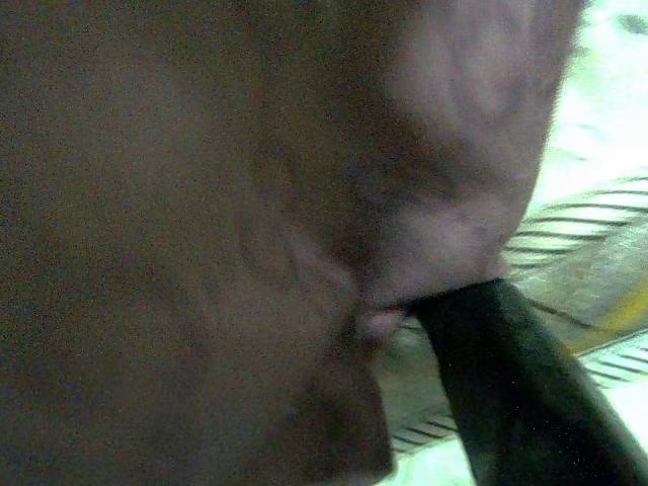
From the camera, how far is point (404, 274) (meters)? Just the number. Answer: 0.074
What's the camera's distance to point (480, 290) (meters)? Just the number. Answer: 0.076
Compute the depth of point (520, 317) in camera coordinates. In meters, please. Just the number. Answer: 0.070
